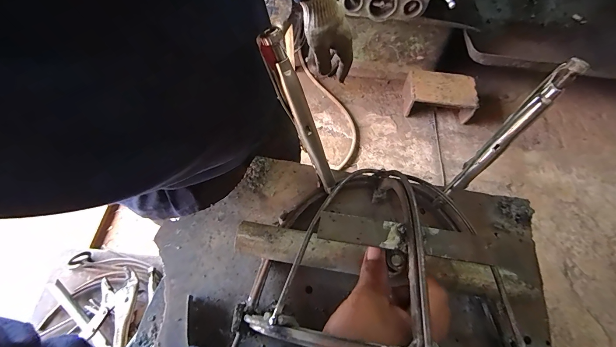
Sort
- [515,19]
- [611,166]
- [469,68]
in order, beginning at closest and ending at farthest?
1. [611,166]
2. [515,19]
3. [469,68]

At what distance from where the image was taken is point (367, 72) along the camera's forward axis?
157.3 cm

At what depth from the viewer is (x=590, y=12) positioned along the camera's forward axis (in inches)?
61.31

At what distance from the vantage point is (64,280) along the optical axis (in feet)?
1.847

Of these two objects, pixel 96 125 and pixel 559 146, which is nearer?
pixel 96 125

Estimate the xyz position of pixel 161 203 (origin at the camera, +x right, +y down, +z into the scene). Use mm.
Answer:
(-212, 44, 437)

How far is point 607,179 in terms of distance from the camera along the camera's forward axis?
142.2 cm

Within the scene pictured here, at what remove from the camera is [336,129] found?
1428mm

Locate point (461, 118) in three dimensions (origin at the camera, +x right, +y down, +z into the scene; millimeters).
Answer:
(756, -271, 1491)

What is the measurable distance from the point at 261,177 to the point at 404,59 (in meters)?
1.415

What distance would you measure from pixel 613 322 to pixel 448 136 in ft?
3.028

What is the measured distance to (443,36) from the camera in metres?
1.408

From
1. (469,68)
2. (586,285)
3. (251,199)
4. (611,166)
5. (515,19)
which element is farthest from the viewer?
(469,68)

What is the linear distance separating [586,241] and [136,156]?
1707 mm

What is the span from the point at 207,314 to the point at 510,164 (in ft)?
5.136

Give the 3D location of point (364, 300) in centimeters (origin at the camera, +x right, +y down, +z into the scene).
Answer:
(4.3, 9.8, 23.4)

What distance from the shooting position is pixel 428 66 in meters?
1.555

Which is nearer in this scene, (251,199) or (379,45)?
(251,199)

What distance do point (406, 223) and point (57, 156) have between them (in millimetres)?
272

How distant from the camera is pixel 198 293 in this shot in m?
0.304

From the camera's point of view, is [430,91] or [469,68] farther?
[469,68]

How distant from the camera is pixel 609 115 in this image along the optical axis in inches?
62.41

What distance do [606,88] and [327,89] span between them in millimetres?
1608
